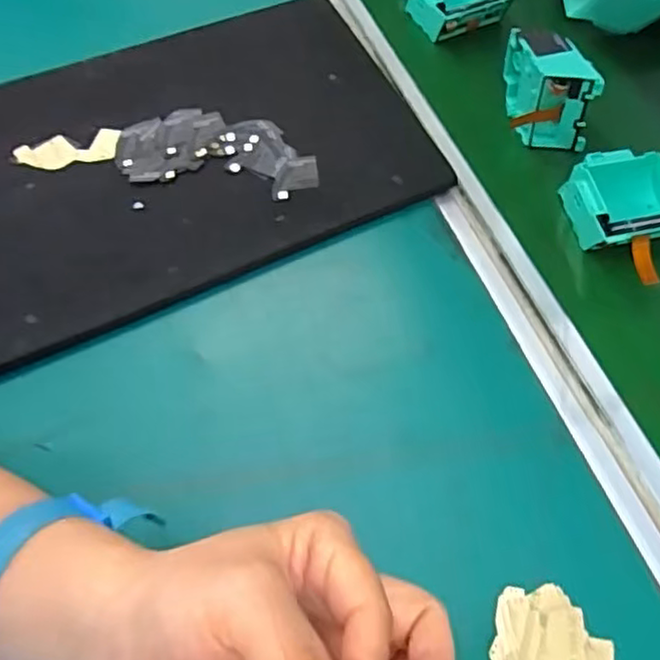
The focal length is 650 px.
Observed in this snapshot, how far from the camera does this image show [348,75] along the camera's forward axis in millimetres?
504

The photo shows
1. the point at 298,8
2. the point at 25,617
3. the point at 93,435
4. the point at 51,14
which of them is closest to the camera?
the point at 25,617

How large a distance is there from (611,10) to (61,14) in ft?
2.398

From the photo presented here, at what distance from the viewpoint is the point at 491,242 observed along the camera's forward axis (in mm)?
430

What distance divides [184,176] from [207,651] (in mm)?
325

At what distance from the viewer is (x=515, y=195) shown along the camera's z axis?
0.490 metres

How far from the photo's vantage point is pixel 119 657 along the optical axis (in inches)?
9.46

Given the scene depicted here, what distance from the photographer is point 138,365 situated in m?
0.416

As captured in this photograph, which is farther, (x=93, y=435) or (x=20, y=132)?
(x=20, y=132)

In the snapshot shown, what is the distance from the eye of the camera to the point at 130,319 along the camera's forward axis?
1.398 feet

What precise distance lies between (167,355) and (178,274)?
2.05 inches

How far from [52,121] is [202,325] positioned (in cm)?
21.1

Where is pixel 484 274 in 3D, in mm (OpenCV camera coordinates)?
(101, -37, 415)

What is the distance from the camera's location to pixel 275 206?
17.55 inches

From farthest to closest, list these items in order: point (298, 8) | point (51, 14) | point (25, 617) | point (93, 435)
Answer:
point (51, 14) > point (298, 8) > point (93, 435) > point (25, 617)

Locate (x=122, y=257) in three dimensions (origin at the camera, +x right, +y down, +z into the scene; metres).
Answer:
(-0.130, -0.050, 0.442)

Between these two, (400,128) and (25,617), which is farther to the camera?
(400,128)

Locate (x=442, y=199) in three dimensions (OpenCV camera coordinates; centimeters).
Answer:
(8.0, -9.3, 44.4)

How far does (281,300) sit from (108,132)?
0.640ft

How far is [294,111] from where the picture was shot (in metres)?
0.483

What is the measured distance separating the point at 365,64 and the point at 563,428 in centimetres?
32.5

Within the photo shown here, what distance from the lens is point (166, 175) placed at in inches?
18.37

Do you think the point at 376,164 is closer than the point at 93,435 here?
No
